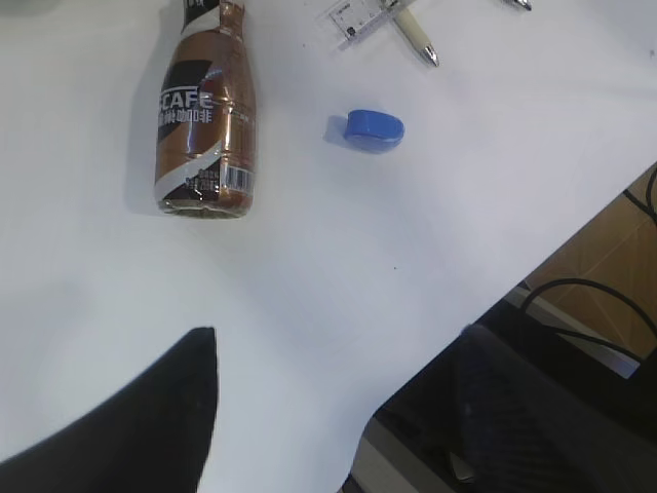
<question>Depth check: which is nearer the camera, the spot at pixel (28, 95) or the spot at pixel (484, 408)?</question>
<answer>the spot at pixel (484, 408)</answer>
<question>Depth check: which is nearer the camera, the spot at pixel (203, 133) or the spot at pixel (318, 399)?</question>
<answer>the spot at pixel (203, 133)</answer>
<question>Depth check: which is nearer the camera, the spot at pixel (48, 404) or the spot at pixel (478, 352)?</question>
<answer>the spot at pixel (478, 352)</answer>
